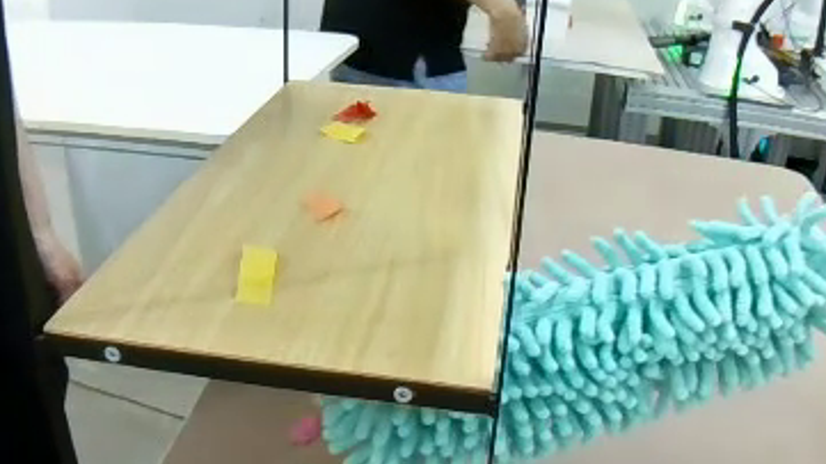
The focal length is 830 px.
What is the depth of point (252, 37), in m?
1.470
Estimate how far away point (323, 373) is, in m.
0.332
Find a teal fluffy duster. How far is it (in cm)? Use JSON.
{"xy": [655, 330], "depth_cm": 39.3}
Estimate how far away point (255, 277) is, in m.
0.382
